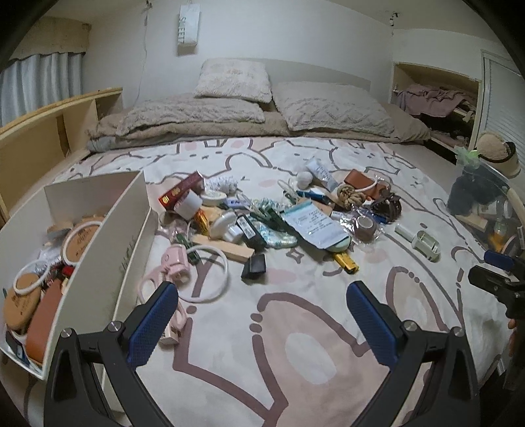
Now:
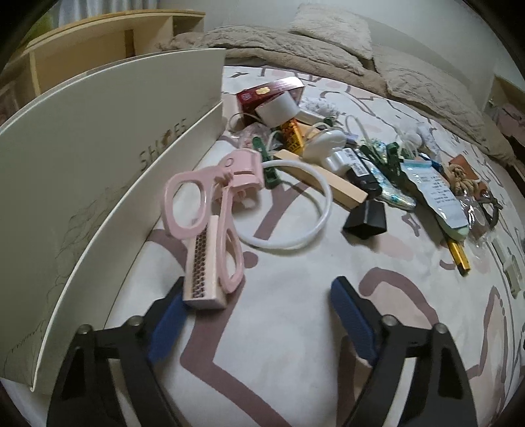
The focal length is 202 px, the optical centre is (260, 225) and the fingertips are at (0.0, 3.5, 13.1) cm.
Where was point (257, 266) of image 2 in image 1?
[197, 312]
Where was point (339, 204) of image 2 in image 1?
[237, 261]
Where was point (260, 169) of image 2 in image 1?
[185, 256]
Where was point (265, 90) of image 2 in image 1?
[177, 191]
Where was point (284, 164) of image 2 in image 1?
[199, 248]
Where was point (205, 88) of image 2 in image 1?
[138, 208]
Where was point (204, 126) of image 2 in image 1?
[145, 232]
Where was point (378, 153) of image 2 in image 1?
[265, 212]
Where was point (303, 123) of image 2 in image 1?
[208, 206]
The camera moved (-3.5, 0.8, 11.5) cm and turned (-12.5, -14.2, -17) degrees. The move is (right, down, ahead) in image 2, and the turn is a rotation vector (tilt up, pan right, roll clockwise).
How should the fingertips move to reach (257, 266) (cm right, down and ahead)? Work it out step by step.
Same point in image 1: (197, 312)
Lens distortion: too large to triangulate
Depth: about 12.7 cm
Right of the camera = (x - centre x) * depth / focal length = (257 - 260) * 12.7 / 202 = -0.2 cm
Down from the camera = (y - centre y) * depth / focal length = (266 - 225) * 12.7 / 202 = 2.6 cm
Offset = (right, down, depth) - fingertips = (-0.2, 2.6, 12.7) - (0.0, 3.5, 13.1) = (-0.2, -0.9, -0.4) cm
Between the fingers? yes
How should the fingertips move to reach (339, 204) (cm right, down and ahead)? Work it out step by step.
Same point in image 1: (237, 261)
Lens distortion: too large to triangulate
Depth: about 16.7 cm
Right of the camera: about 6.9 cm
Down from the camera: about -1.9 cm
Offset = (right, down, depth) - fingertips = (6.9, -1.9, 16.7) - (0.0, 3.5, 13.1) = (6.9, -5.4, 3.6) cm
Between the fingers? no
